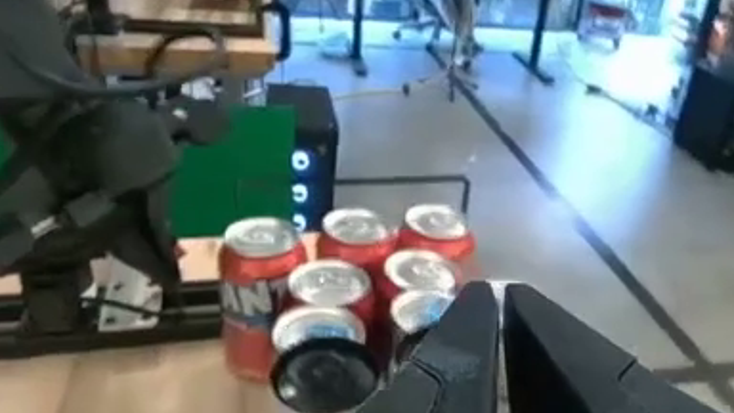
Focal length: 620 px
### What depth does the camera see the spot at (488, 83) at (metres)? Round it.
It's roughly 4.3 metres from the lens.

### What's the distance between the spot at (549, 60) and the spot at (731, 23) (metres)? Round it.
1.5 metres

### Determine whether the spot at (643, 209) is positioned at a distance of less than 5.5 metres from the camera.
yep

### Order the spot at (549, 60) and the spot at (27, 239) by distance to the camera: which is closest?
The spot at (27, 239) is nearer the lens.

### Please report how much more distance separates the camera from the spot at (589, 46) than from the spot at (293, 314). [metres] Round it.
My estimate is 4.5 metres.

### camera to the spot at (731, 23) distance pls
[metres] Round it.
Estimated at 3.3 metres.

